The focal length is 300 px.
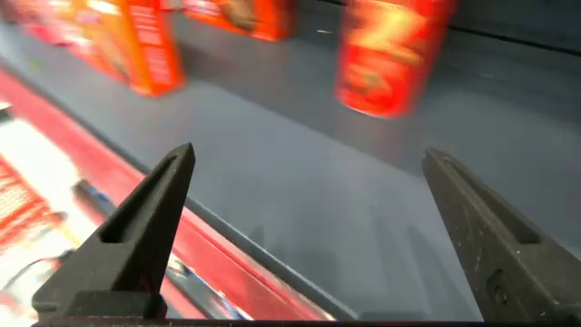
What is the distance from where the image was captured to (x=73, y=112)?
303mm

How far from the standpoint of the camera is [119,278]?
0.065m

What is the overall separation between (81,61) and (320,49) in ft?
1.009

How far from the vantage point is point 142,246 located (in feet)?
0.251

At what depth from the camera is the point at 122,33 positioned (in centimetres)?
27.4

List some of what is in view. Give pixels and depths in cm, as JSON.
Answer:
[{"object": "shelf board", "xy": [272, 182], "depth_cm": 23.8}]

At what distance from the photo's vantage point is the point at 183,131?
0.281 metres

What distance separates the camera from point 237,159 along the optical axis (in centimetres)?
25.6

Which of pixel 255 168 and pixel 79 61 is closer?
pixel 255 168

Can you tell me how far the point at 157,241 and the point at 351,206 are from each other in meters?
0.159

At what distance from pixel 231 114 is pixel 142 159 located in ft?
0.305

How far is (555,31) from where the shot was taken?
0.886ft

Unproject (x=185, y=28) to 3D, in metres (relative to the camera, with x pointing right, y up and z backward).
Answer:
(-0.158, 0.205, -0.437)

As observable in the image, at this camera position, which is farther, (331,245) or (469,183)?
(331,245)

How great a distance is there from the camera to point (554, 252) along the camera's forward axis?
0.241 ft

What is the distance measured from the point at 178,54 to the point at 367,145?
0.913ft

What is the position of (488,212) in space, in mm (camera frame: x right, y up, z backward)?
(59, -14, -87)

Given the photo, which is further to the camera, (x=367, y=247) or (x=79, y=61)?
(x=79, y=61)
